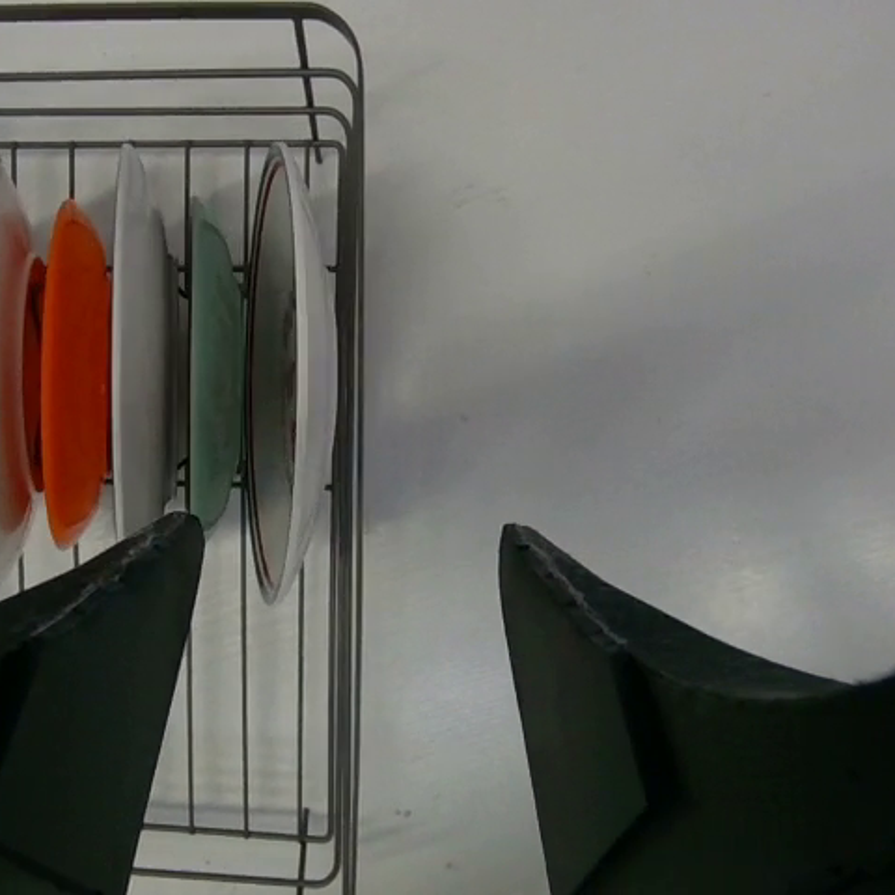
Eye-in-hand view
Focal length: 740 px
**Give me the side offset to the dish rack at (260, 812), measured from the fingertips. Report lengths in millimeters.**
left by 59

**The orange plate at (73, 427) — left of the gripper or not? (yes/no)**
Yes.

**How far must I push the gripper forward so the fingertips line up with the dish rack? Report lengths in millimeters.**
22

